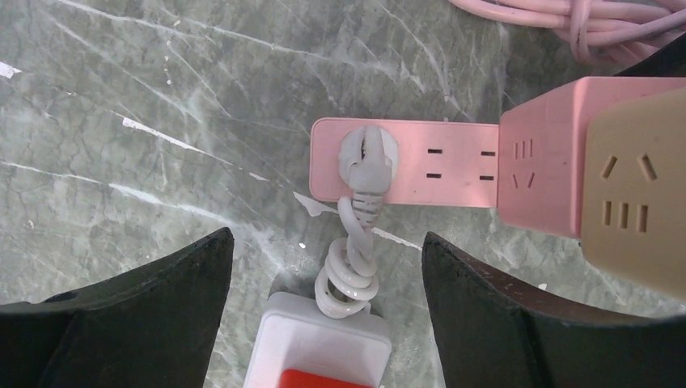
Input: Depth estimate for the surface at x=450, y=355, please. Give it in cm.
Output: 11.0
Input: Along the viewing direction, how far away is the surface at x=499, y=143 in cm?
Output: 17.4
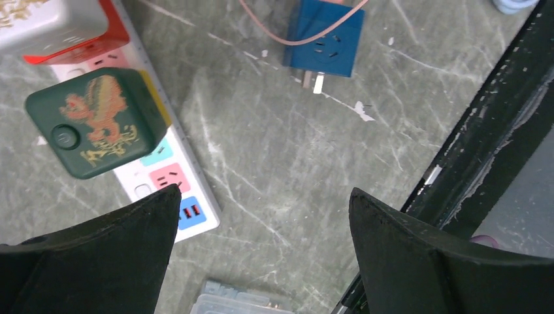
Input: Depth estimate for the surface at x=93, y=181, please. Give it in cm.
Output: 32.4
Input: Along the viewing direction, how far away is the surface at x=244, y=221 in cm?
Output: 36.4
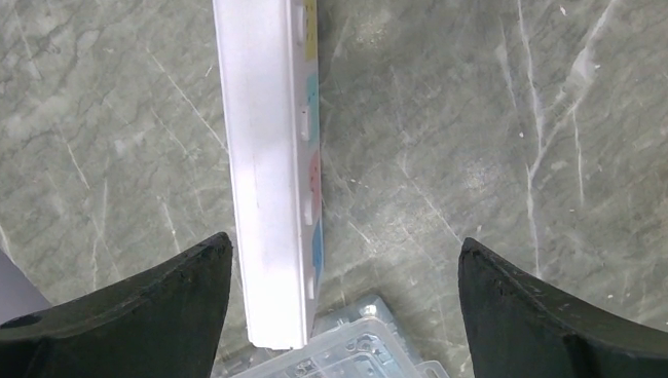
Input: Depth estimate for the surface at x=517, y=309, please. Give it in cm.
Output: 8.9
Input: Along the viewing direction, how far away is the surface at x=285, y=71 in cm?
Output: 17.7
